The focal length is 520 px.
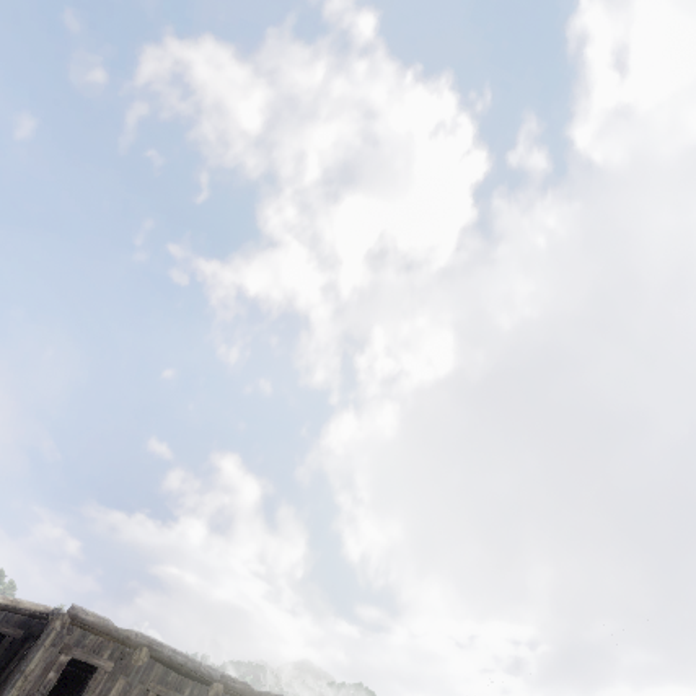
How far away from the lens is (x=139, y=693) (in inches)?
495

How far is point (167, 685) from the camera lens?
42.7 ft

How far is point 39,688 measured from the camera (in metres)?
11.6

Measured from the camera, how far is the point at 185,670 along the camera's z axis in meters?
13.4

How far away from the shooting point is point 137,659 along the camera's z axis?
42.5ft

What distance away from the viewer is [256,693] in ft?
45.5

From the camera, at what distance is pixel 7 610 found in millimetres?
13944

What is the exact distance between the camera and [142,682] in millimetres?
12760
